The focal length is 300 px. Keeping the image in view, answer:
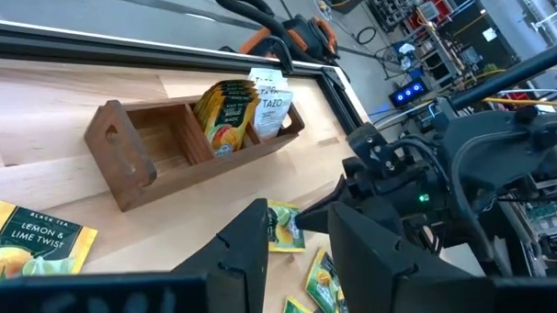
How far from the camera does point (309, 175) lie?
0.478 metres

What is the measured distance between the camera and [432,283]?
50mm

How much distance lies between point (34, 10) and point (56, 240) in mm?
1492

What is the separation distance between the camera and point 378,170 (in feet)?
0.978

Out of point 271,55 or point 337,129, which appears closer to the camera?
point 271,55

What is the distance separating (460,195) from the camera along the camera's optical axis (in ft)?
0.818

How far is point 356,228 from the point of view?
0.083 metres

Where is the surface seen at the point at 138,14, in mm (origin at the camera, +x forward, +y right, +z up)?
(1643, -779, 790)

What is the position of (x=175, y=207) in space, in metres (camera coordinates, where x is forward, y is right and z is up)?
(0.291, -0.102, -0.051)

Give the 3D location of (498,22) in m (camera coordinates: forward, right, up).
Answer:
(4.071, 2.996, 1.827)

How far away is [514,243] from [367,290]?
105.4 cm

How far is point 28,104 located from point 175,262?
7.11 inches

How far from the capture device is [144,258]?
24.9 cm

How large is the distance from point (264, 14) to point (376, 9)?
3916 millimetres

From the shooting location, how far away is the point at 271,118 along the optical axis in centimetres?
38.5

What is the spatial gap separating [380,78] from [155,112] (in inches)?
167.72

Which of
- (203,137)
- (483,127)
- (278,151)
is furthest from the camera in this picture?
(278,151)

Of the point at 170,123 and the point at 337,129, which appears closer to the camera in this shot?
the point at 170,123

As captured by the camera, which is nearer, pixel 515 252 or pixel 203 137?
pixel 203 137

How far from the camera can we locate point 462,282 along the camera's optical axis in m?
0.043

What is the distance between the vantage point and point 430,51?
14.082 feet

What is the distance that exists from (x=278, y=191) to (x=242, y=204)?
0.239 ft

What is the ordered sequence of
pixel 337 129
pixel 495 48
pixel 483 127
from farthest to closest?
pixel 495 48 > pixel 337 129 > pixel 483 127
